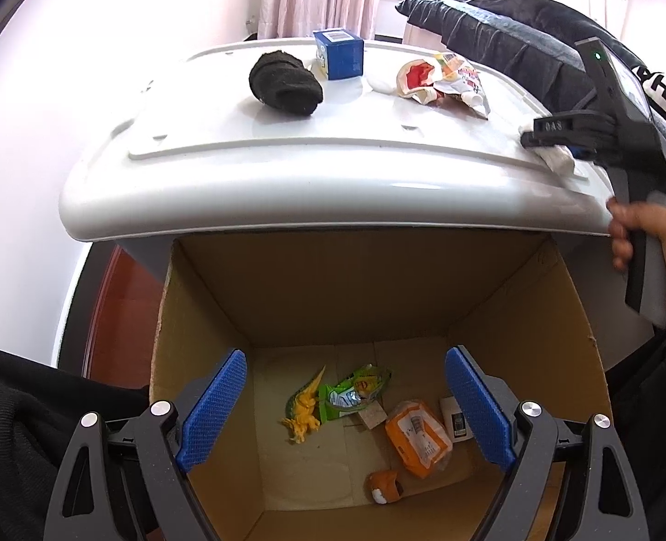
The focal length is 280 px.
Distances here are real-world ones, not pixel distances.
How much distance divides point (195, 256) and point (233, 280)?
0.047 metres

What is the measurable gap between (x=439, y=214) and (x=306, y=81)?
0.483 feet

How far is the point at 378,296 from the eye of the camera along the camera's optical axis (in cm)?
30.8

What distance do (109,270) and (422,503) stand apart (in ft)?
2.506

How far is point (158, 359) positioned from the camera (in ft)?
0.498

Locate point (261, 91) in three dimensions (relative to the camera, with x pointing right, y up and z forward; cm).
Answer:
(-5.9, 14.3, 19.0)

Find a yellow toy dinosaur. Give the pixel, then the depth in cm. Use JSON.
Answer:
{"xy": [304, 407], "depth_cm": 37.8}

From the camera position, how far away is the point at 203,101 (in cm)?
23.9

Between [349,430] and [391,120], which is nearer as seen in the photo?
[391,120]

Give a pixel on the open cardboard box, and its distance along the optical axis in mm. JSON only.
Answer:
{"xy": [299, 291], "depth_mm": 287}

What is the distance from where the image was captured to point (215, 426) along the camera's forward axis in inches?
3.14

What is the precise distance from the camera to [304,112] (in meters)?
0.208

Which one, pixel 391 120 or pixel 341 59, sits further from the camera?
pixel 341 59

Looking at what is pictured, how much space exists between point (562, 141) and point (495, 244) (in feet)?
0.389

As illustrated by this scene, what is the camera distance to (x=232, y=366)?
9.9cm

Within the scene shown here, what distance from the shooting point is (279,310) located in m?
0.324

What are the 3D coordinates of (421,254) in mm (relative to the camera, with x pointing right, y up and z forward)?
(78, 15, 241)

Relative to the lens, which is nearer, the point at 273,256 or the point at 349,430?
the point at 273,256

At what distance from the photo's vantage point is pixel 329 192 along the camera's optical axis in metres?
0.162
